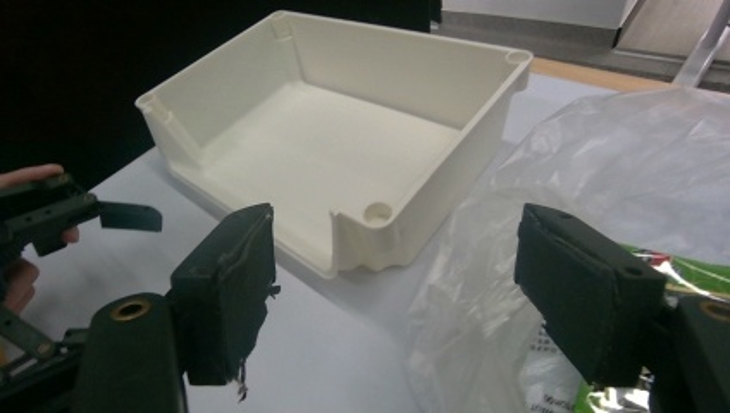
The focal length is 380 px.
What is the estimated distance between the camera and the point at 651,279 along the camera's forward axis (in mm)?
64

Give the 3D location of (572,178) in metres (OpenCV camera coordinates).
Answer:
(0.135, -0.018, 0.243)

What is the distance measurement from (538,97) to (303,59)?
26.1 centimetres

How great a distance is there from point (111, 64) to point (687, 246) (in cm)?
118.4

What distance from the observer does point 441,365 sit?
226 millimetres

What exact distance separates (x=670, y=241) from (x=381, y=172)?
213mm

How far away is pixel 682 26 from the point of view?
1408mm

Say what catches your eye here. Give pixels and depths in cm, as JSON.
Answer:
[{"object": "bin", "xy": [388, 78], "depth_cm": 37.3}, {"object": "bag", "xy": [605, 164], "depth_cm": 24.5}]

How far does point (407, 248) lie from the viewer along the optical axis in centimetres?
24.7

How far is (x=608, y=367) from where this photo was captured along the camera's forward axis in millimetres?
70

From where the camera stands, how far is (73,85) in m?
0.905

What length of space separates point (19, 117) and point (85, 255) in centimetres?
79.5

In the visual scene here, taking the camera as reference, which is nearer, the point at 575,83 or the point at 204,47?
the point at 575,83

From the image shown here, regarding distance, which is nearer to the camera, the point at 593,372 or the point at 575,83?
the point at 593,372

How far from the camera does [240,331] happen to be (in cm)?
7.4

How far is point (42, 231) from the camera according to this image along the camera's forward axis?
0.760 feet

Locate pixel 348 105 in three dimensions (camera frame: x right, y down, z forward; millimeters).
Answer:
(-17, -109, 406)

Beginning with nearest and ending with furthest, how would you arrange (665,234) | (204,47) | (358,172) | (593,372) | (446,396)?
(593,372) → (446,396) → (665,234) → (358,172) → (204,47)
